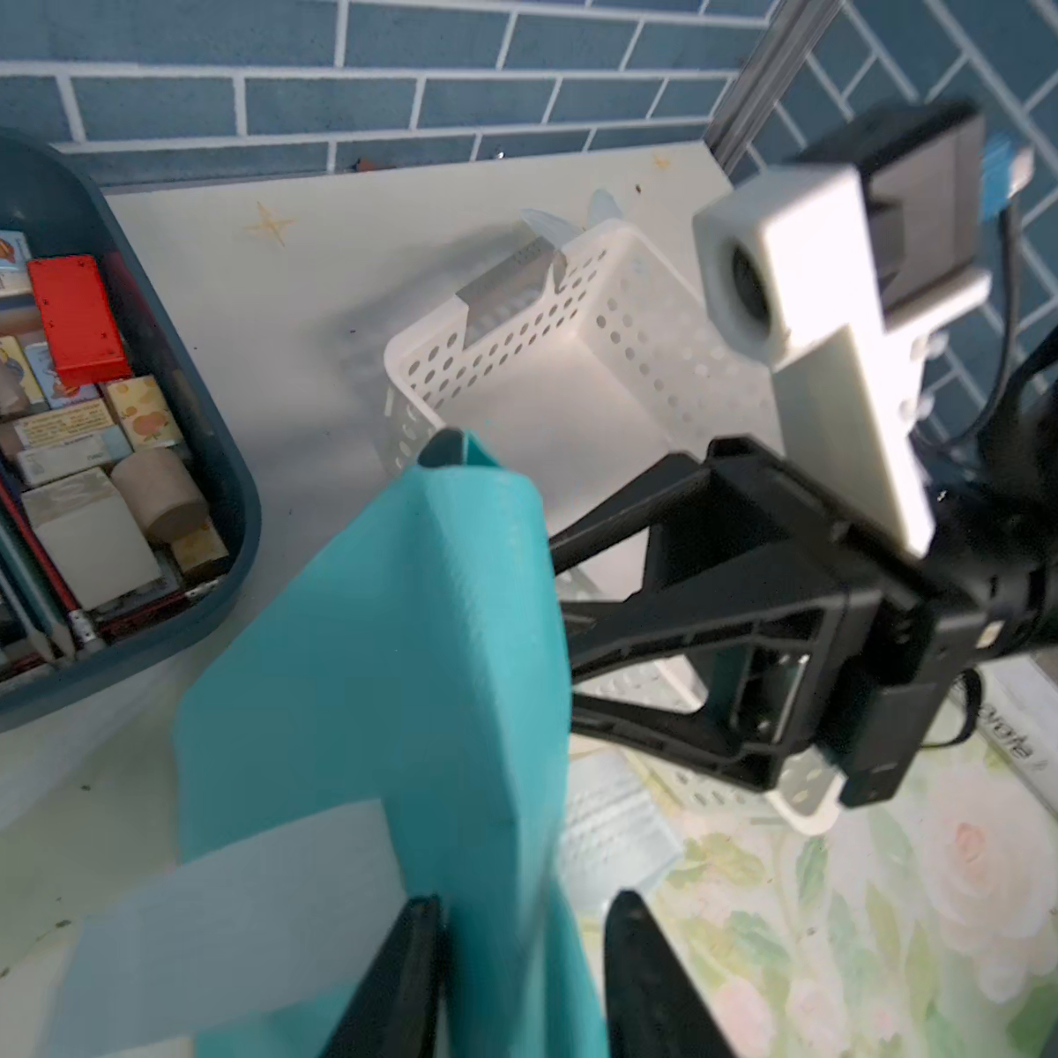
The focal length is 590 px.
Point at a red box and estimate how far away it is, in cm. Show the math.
Pixel: (80, 328)
Endpoints: (58, 257), (97, 382)
Apparent size = √((97 − 58)² + (382 − 257)²) = 131 px
Actual size ≈ 6.4 cm
Depth = focal length × actual size / apparent size = 590 × 6.4 / 131 = 28.8 cm
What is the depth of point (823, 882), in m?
0.365
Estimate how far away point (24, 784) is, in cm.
24.6
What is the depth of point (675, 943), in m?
0.319
